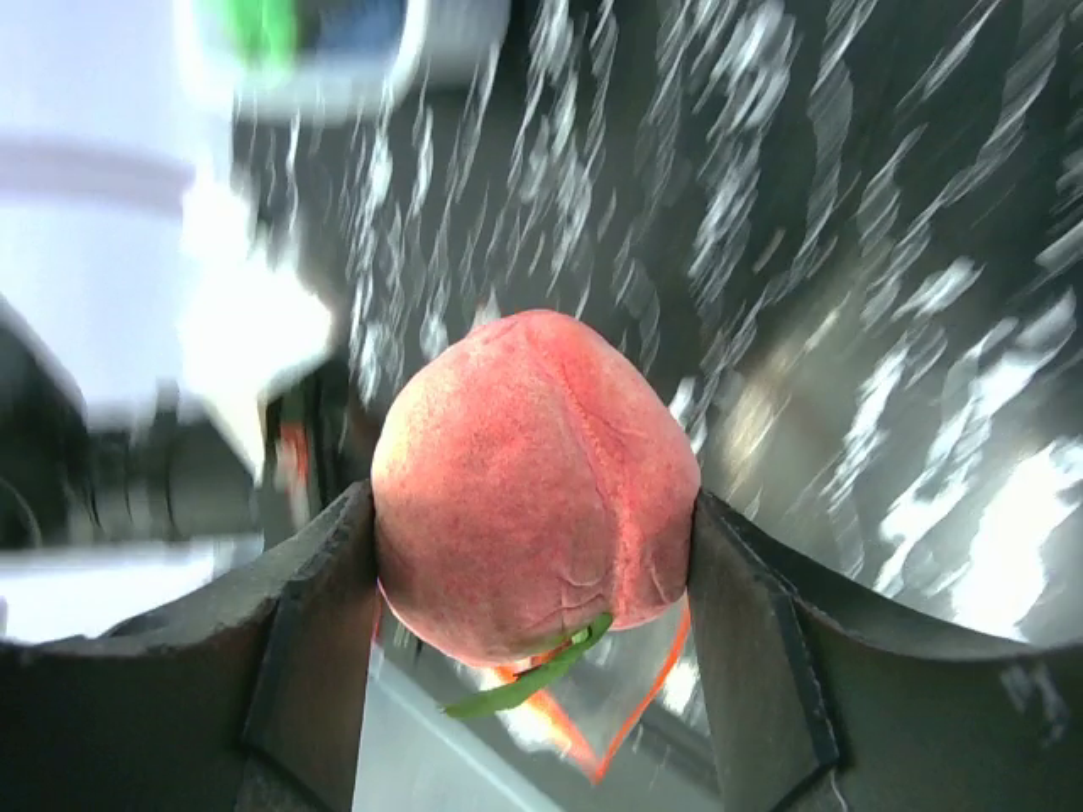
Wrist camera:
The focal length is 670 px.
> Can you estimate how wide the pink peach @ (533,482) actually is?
I'd put it at 2.5in.
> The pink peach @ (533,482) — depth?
The depth is 4.6in.
